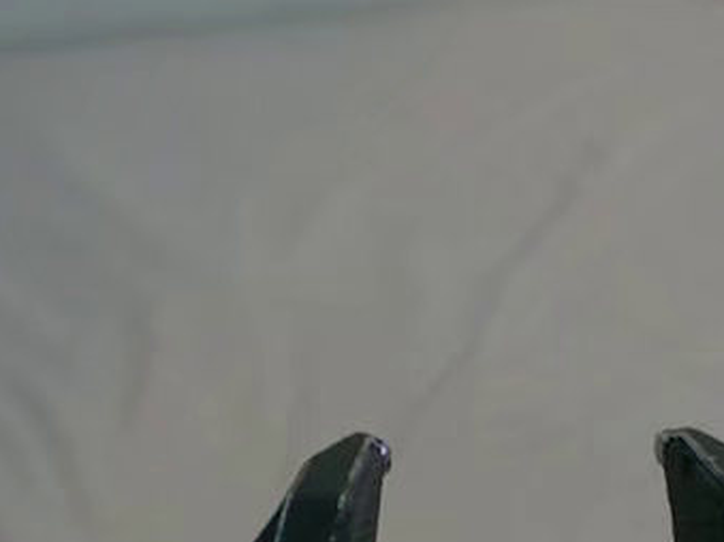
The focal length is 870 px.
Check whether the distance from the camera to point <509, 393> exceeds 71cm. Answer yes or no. no
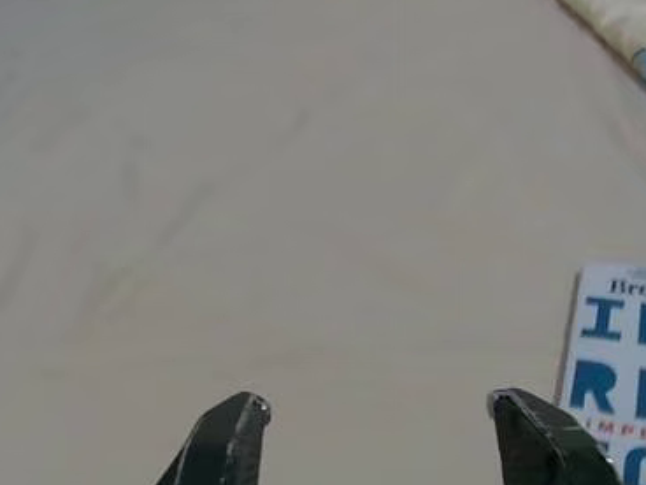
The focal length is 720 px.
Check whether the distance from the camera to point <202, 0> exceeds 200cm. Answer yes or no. no
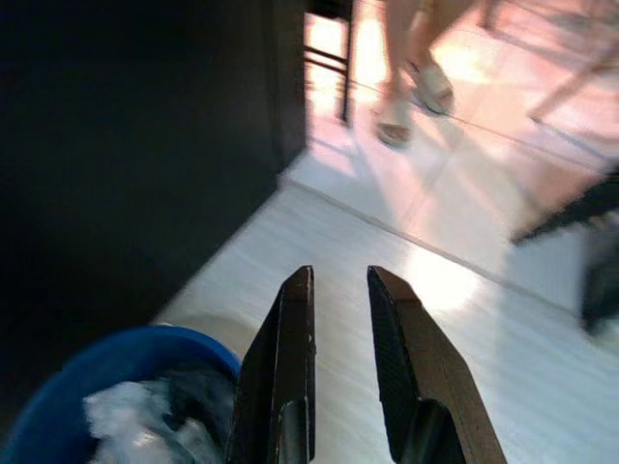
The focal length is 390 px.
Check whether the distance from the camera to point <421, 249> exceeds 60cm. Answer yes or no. yes
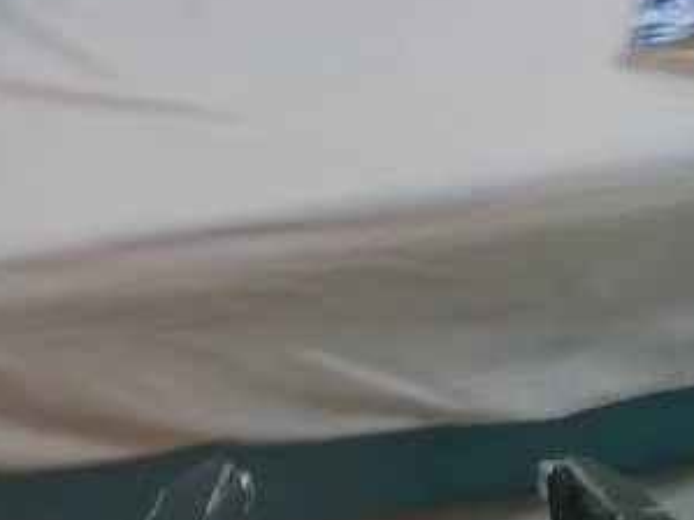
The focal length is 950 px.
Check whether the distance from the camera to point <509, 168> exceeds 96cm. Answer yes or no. no
